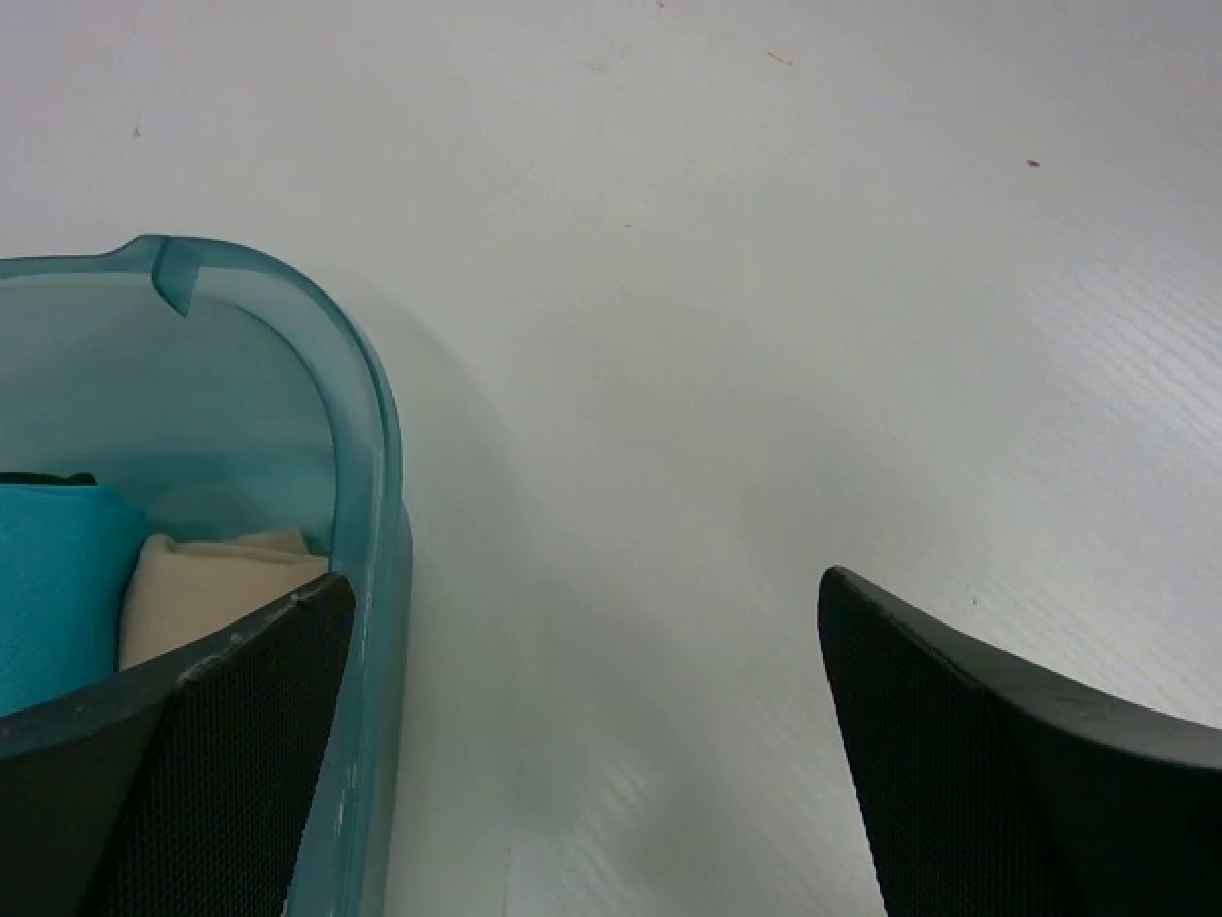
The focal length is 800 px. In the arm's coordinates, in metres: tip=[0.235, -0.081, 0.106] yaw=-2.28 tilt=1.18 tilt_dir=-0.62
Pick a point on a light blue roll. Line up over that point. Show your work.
Light blue roll: at (29, 561)
Going straight down, the gripper lands at: (651, 641)
Error right in the picture: about -0.149 m
Error up in the picture: about 0.016 m
Picture right, in the arm's axes = (cos(yaw), sin(yaw)) = (cos(-2.28), sin(-2.28)) = (-0.651, -0.759)
Picture up, in the arm's axes = (-sin(yaw), cos(yaw)) = (0.759, -0.651)
Move = error right * picture right + error up * picture up = -0.149 * (-0.651, -0.759) + 0.016 * (0.759, -0.651) = (0.109, 0.103) m
Goal = tip + move = (0.235, -0.081) + (0.109, 0.103) = (0.344, 0.022) m
Distance to move = sqrt(0.109^2 + 0.103^2) = 0.150 m
Lined up before moving (within 0.02 m)? 0.150 >= 0.02, so no
